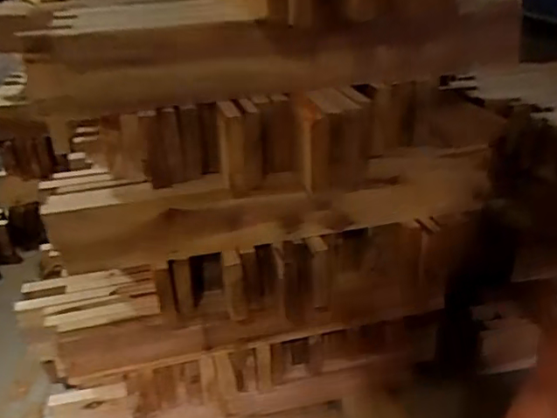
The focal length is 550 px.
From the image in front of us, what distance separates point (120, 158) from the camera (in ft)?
1.903

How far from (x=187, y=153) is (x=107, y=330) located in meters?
0.222

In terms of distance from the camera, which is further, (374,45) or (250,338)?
(250,338)

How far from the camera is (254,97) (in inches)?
22.01

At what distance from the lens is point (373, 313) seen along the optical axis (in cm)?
71.0

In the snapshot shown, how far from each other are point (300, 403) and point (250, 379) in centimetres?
11.6

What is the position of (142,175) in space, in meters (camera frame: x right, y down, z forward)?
(-0.145, -0.036, 0.583)

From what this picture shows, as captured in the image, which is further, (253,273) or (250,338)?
(250,338)

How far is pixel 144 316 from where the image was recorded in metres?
0.636

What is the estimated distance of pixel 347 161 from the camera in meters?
0.560

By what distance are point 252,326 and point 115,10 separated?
450mm

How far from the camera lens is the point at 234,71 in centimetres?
56.5

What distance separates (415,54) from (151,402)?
524mm

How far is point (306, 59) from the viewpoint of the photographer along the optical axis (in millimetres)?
580

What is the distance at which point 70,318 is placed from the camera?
2.095 ft

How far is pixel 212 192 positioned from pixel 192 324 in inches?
7.10

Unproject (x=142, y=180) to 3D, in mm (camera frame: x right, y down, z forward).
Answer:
(-146, -30, 585)

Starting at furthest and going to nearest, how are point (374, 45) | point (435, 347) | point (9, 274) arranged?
point (9, 274) > point (435, 347) > point (374, 45)

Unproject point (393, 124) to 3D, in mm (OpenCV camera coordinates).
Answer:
(128, -94, 616)

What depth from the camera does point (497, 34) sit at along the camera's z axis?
675mm

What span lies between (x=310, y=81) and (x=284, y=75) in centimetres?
2.9

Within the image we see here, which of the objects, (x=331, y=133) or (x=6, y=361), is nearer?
(x=331, y=133)

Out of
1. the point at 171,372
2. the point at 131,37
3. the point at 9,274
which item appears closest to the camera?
the point at 131,37
